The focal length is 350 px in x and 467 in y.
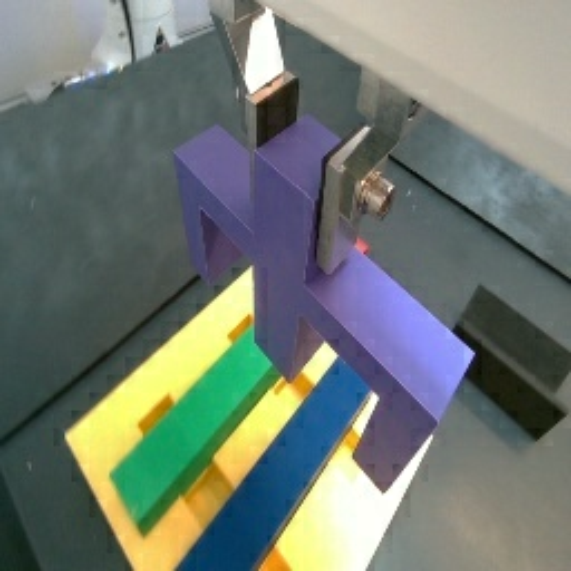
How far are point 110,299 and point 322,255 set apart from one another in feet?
1.08

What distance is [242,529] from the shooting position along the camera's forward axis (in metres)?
0.24

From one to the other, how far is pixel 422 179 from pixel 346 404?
43.5cm

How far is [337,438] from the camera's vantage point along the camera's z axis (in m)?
0.28

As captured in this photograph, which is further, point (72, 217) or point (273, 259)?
point (72, 217)

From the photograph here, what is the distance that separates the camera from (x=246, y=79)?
0.420 feet

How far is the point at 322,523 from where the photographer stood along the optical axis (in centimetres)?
27.6

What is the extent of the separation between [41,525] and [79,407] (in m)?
0.09

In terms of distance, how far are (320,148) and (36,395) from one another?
36.1 centimetres

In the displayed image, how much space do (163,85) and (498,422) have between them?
0.49 m

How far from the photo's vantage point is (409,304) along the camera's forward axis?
14.6 cm

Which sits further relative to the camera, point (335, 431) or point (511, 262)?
point (511, 262)

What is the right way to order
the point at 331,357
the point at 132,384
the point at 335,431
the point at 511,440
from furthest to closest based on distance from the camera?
the point at 511,440 → the point at 331,357 → the point at 132,384 → the point at 335,431

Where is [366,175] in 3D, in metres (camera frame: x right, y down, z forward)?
(0.027, -0.026, 0.108)

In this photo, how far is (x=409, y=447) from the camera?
0.14 meters

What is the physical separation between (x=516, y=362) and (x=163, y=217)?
0.45 meters

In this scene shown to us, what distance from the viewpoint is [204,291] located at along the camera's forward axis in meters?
0.45

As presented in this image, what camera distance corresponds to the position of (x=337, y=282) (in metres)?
0.15

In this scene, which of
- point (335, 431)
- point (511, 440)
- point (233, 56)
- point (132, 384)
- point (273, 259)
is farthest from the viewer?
point (511, 440)

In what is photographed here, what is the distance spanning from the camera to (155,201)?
0.42 metres

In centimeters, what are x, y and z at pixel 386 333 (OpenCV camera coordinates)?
(4.3, 1.4, 13.9)

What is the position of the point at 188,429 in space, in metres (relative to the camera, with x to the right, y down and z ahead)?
(-0.072, 0.085, 0.278)

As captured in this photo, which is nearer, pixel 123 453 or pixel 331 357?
pixel 123 453
